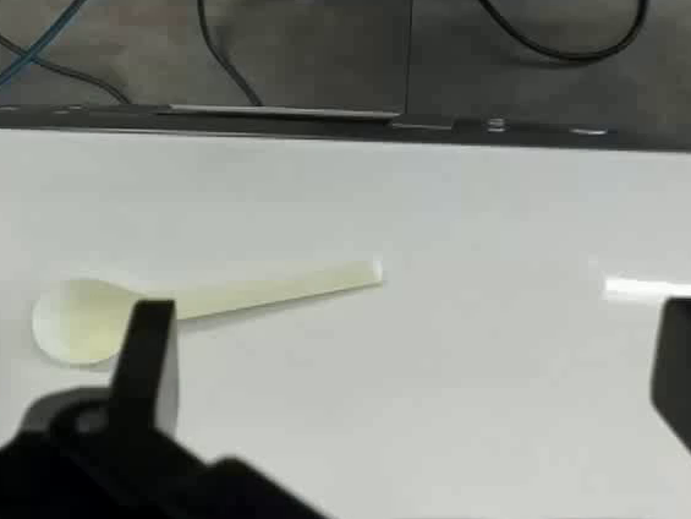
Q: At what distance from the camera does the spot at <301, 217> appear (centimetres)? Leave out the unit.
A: 35.1
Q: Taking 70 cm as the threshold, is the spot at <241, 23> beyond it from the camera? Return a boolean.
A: true
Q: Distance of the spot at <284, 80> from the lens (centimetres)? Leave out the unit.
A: 119.0
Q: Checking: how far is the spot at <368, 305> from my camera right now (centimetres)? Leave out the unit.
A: 35.3
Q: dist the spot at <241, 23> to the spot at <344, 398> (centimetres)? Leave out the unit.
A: 91.8
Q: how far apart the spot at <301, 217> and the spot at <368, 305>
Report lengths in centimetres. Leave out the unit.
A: 4.3
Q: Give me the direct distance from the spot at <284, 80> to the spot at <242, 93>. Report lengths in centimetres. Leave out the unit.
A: 6.2
